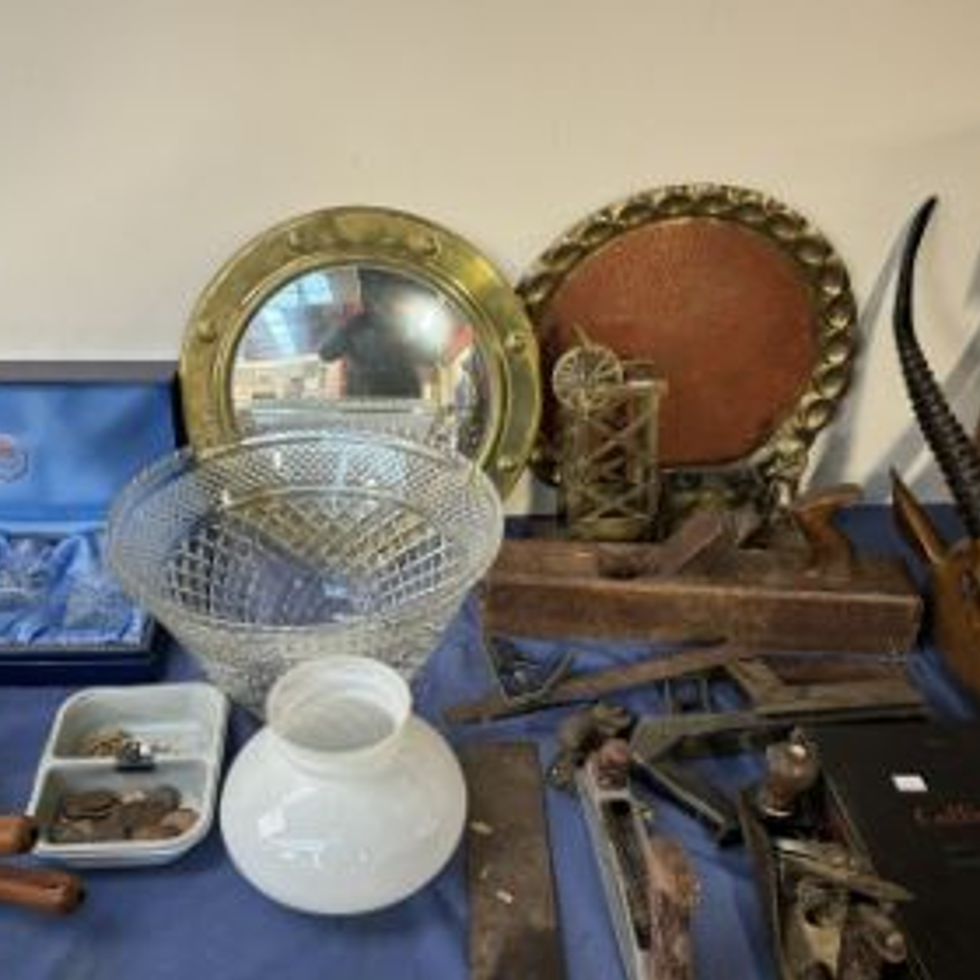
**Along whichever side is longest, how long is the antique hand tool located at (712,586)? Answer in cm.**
I'd put the antique hand tool located at (712,586) at 41.2 cm.

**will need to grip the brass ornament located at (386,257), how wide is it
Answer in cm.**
Roughly 34.4 cm.

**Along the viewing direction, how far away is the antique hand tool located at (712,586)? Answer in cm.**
That's 112.0 cm.

